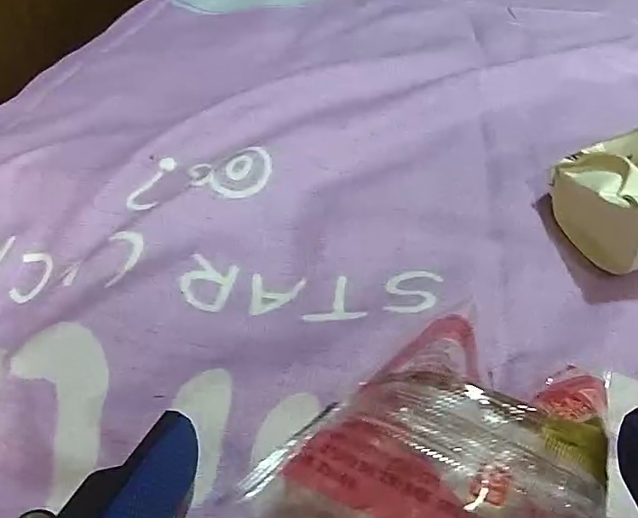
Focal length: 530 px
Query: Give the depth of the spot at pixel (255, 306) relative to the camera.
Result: 16.0 centimetres
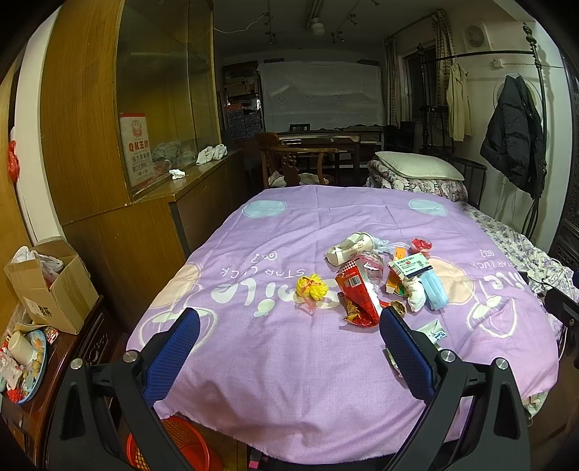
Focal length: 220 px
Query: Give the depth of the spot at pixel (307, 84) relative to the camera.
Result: 276.7 centimetres
